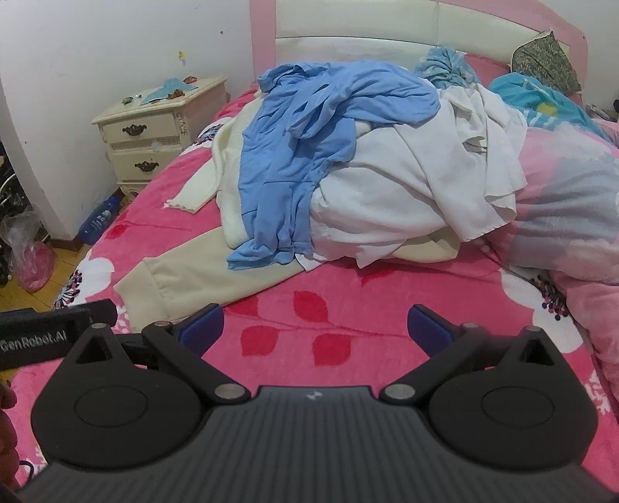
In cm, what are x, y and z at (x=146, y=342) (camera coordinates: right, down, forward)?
(-5.5, 2.8, 8.0)

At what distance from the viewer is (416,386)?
61mm

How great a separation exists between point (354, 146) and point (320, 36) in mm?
848

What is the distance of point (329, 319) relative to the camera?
0.342 m

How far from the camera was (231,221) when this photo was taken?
0.365 m

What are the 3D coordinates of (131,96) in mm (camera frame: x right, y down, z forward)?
(-884, -765, 1030)

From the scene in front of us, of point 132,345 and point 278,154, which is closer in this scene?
point 132,345

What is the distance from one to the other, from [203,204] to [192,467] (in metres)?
0.531

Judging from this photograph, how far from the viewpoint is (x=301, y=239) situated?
1.127 feet

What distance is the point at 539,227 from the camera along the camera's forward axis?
285 mm

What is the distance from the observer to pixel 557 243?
268 millimetres

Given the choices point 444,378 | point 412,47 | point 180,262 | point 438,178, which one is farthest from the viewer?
point 412,47

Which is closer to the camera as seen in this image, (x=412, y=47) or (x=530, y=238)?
(x=530, y=238)

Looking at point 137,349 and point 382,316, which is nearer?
point 137,349

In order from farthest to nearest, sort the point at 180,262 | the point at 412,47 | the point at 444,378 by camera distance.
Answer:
the point at 412,47
the point at 180,262
the point at 444,378

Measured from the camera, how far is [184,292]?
360 millimetres

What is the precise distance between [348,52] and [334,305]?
955mm

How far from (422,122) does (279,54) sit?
865 millimetres

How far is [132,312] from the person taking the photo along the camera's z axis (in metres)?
0.320

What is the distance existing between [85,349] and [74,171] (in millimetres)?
1496

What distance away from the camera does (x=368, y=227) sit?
31.4 cm

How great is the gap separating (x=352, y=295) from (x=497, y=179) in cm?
24.2

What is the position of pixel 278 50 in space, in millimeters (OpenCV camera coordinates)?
(-133, -762, 874)
